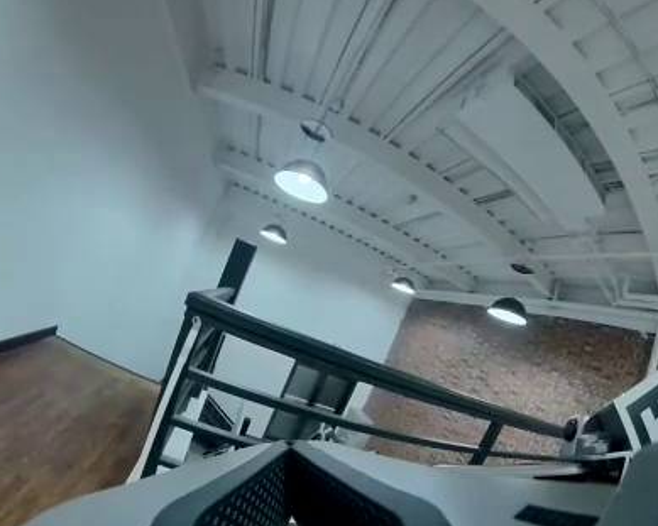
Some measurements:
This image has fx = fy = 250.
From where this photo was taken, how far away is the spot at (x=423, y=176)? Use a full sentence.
The spot at (x=423, y=176) sits 3.04 meters from the camera.
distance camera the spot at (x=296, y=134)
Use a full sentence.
Looking through the camera, the spot at (x=296, y=134) is about 3.44 meters away.
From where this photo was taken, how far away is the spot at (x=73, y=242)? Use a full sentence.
The camera depth at the spot at (x=73, y=242) is 1.48 meters.
